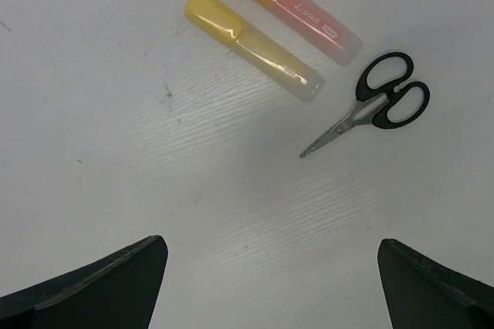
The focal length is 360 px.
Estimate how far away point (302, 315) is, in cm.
34.8
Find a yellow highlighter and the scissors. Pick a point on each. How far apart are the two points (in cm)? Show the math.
Yellow highlighter: at (206, 11), depth ≈ 26.4 cm
Scissors: at (366, 94), depth ≈ 29.6 cm
Offset in the image plane ≈ 13.5 cm
Depth offset = 29.6 - 26.4 = 3.2 cm
Straight-line distance = sqrt(offset in the image plane^2 + depth offset^2) = sqrt(13.5^2 + 3.2^2) = 13.9 cm
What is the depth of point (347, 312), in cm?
34.9
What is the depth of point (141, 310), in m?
0.12
